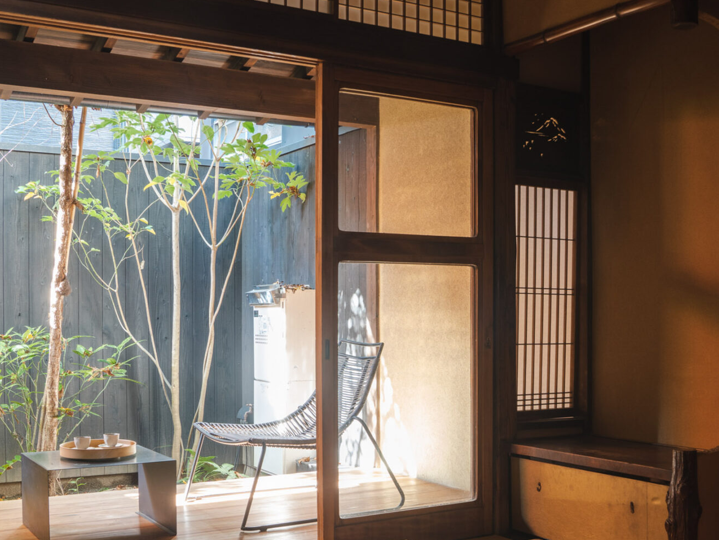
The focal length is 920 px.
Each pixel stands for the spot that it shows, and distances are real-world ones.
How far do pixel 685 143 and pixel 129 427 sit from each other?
4809mm

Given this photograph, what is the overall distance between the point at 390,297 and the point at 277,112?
149cm

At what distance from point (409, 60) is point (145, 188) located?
3.57 m

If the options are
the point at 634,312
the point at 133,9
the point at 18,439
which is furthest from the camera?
the point at 18,439

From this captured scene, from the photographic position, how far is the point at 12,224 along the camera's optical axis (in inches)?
273

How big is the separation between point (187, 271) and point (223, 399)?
1.09 meters

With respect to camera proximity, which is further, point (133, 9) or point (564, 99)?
point (564, 99)

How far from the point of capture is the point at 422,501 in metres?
4.42

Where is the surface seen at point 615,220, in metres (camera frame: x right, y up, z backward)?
(1.31, 0.25, -4.66)

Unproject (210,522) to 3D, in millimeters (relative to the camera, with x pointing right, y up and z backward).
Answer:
(-797, -1355, -4934)

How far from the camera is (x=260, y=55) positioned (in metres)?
4.09

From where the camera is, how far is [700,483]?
356 centimetres

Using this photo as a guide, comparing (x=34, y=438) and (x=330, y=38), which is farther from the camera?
(x=34, y=438)

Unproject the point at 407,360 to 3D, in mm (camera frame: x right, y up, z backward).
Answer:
(245, -461, -4688)

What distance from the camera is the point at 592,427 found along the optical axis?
4743 mm

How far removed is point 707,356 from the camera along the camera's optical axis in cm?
412

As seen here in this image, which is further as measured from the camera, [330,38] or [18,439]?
[18,439]

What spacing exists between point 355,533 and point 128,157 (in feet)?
13.9

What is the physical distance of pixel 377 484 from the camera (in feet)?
14.4

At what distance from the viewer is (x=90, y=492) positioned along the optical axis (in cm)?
602

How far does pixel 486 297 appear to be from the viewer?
4.54 metres

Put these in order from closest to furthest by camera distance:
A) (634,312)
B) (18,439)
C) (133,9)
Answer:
(133,9) → (634,312) → (18,439)

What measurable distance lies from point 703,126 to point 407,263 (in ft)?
4.96
